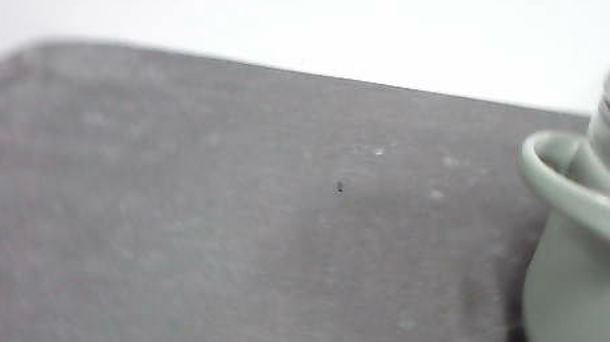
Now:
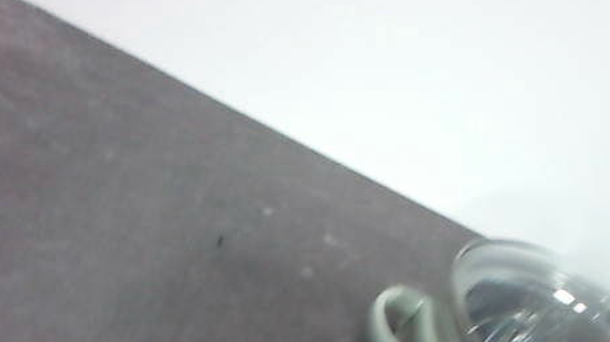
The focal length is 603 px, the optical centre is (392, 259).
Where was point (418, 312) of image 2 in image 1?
[578, 153]
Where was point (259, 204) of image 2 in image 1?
[368, 148]
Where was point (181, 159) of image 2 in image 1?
[281, 127]
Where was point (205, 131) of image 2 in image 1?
[297, 99]
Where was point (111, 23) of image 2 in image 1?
[183, 31]
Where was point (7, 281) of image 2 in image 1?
[148, 262]
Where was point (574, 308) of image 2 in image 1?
out of view
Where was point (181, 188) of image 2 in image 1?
[288, 151]
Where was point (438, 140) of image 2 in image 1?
[536, 31]
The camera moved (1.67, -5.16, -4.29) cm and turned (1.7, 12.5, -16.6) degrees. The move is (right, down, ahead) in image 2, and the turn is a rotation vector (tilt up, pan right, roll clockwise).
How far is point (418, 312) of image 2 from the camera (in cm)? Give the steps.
Same point in image 1: (578, 153)
Lens distortion: small
Without the rotation = (578, 153) rotated by (-1.7, -12.5, 16.6) degrees = (461, 212)
Parallax in y = 212 - 312 = -100 px
Pixels from centre = 212 - 259 = -47 px
Depth = (focal length * move down - pixels from centre * move ahead) / parallax = (603 * (-5.16) - (-47) * (-4.29)) / (-100) = (-3111.48 - 201.63) / (-100) = -3313.11 / (-100) = 33.1 cm
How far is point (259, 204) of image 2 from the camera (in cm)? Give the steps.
Same point in image 1: (368, 148)
Lens distortion: small
Without the rotation = (368, 148) rotated by (-1.7, -12.5, 16.6) degrees = (267, 142)
Parallax in y = 142 - 204 = -62 px
Pixels from centre = 142 - 259 = -117 px
Depth = (focal length * move down - pixels from centre * move ahead) / parallax = (603 * (-5.16) - (-117) * (-4.29)) / (-62) = (-3111.48 - 501.93) / (-62) = -3613.41 / (-62) = 58.3 cm
